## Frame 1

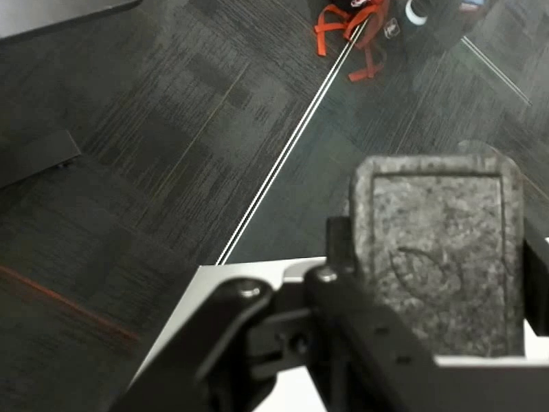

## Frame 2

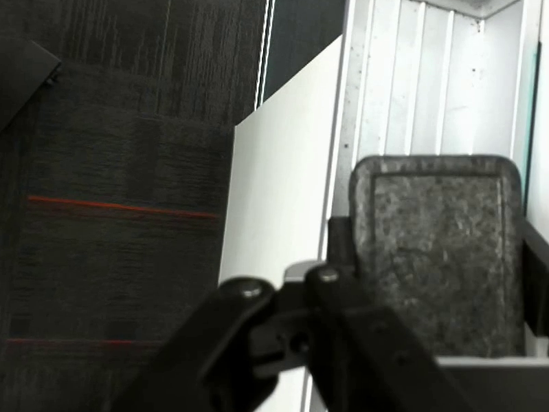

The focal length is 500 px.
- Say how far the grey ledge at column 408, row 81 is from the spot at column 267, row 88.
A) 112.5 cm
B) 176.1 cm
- A) 112.5 cm
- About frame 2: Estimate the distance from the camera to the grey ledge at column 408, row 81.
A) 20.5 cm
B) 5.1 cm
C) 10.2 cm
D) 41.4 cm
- A) 20.5 cm
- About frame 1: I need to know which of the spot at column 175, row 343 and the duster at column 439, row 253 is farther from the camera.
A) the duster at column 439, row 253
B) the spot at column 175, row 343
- A) the duster at column 439, row 253
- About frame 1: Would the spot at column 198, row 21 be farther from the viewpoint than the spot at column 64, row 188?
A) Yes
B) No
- A) Yes
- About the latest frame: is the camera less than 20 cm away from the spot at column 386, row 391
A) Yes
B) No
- A) Yes
